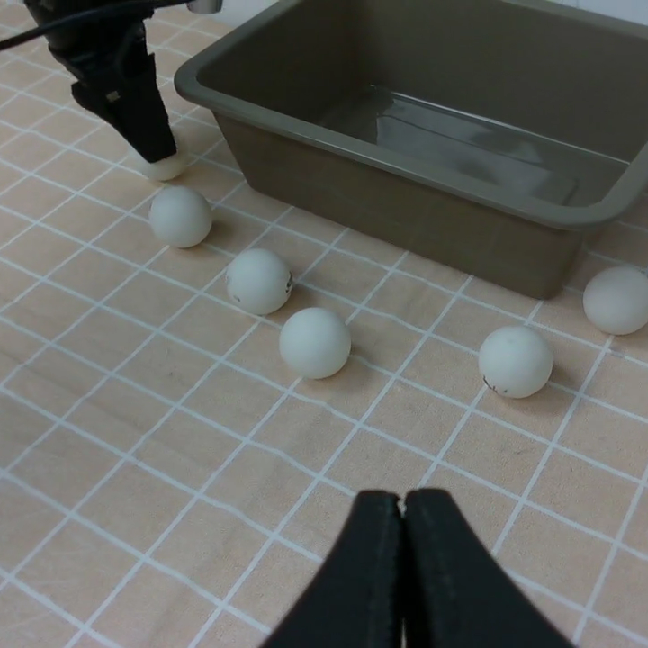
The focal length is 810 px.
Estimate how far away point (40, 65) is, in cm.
72.9
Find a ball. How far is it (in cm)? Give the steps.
Pixel: (620, 300)
Edges: (619, 267), (619, 335)
Size in pixels = 335 - 267 = 68 px
True size: about 3.9 cm
Distance from the camera = focal length * true size / size in pixels = 810 * 3.9 / 68 = 46.5 cm
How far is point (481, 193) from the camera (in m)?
0.437
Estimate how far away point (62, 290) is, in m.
0.522
